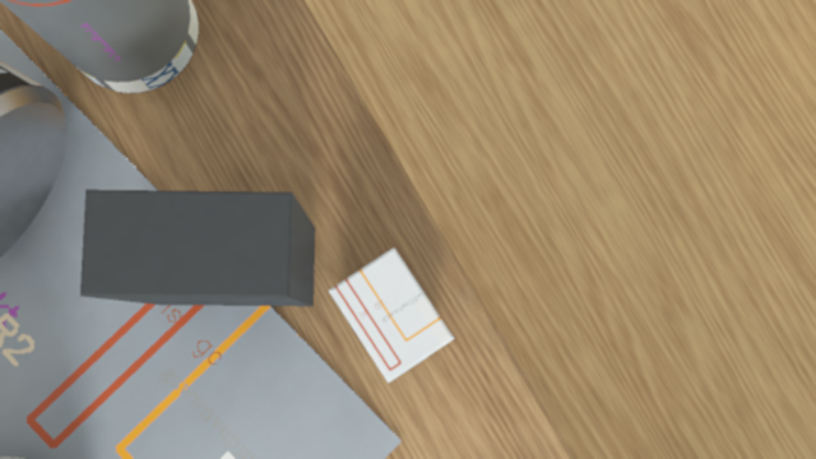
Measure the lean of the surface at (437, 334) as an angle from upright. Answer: about 89 degrees
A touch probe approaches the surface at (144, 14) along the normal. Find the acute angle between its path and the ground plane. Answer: about 0 degrees
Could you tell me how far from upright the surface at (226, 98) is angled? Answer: about 90 degrees
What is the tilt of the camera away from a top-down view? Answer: about 7 degrees
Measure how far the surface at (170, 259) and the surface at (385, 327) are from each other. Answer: about 7 cm
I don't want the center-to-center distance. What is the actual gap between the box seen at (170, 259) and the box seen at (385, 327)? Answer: about 1 cm
